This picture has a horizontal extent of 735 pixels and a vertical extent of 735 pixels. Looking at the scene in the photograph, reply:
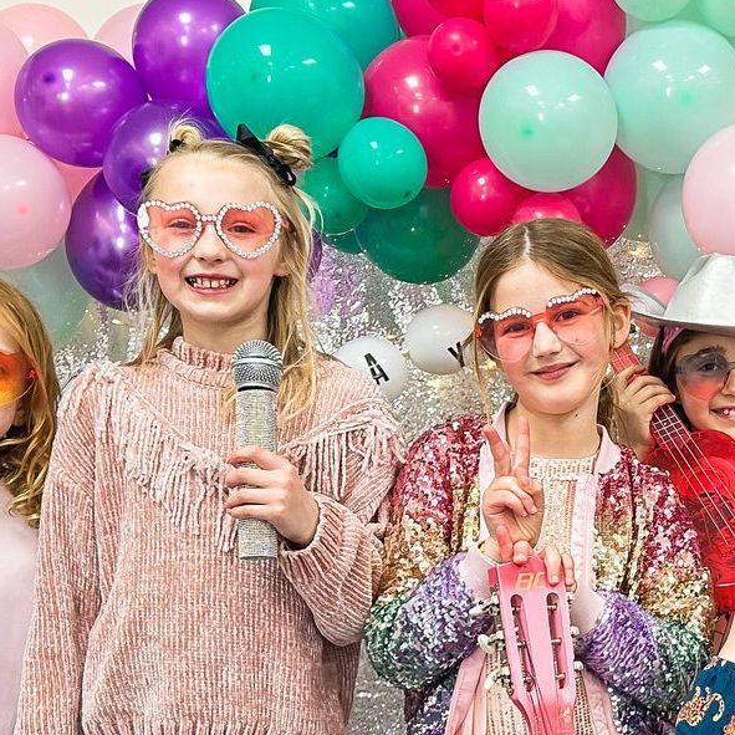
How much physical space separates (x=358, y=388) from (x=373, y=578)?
1.05 ft

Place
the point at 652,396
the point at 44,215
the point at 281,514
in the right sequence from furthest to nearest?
1. the point at 44,215
2. the point at 652,396
3. the point at 281,514

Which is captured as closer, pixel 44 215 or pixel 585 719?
pixel 585 719

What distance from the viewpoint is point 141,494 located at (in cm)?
212

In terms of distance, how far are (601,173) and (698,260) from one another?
0.32 m

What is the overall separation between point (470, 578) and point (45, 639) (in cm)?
60

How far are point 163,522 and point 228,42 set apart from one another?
115 centimetres

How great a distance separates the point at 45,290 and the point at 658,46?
1.38 m

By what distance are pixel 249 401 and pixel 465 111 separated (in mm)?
1249

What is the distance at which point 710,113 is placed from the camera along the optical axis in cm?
293

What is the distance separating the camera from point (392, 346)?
3188 mm

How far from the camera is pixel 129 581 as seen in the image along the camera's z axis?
6.85 ft

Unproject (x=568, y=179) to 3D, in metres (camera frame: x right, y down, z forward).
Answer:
(0.39, -0.36, 2.89)

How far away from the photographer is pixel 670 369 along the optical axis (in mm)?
2633

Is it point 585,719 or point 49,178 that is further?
point 49,178

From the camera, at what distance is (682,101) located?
9.56 ft

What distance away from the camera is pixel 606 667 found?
6.46 ft

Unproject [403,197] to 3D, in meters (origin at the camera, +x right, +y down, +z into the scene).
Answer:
(0.07, -0.33, 2.96)

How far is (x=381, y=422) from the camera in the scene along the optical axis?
2207 mm

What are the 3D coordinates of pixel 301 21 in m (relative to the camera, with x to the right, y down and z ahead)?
(-0.12, -0.66, 2.96)

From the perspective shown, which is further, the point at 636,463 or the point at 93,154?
the point at 93,154

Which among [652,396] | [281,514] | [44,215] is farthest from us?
[44,215]

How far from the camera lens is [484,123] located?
288 centimetres
